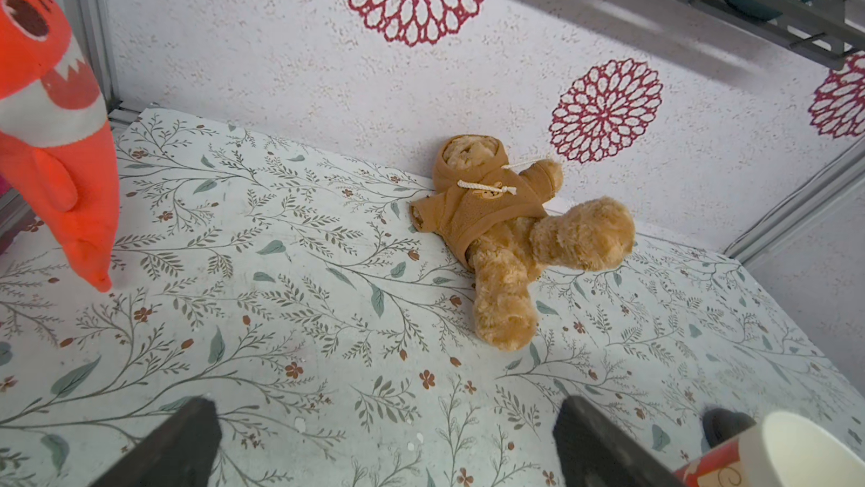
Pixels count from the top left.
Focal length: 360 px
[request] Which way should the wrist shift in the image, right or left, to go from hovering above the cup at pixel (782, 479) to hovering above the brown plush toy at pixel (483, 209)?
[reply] Left
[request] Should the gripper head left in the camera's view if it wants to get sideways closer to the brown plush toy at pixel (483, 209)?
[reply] No
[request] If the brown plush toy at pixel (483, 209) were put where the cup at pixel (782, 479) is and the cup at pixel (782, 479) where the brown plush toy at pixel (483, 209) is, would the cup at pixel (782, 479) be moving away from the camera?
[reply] Yes
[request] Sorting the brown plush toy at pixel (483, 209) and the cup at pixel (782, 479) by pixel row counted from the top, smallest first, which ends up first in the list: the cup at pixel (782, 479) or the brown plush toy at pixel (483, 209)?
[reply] The brown plush toy
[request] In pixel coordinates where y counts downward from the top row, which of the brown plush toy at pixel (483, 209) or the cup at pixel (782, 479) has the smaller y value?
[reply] The brown plush toy
